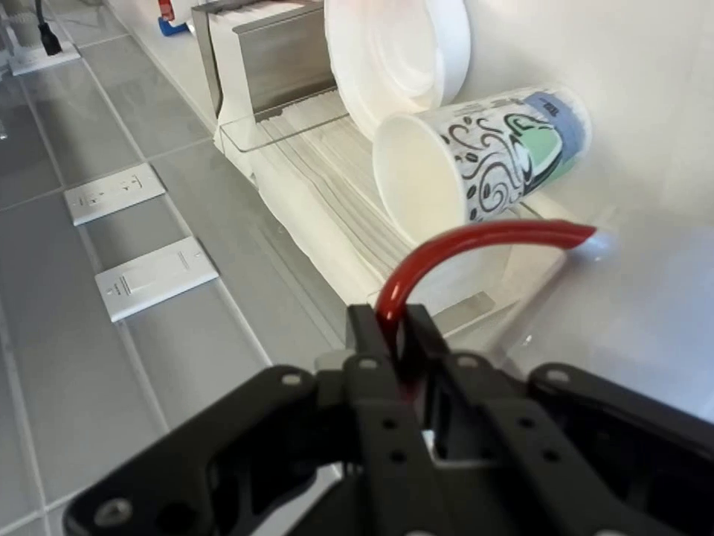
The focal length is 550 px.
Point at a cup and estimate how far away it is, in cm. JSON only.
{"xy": [468, 155], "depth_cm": 29.5}
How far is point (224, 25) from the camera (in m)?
0.544
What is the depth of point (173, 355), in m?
0.497
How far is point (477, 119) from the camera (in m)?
0.308
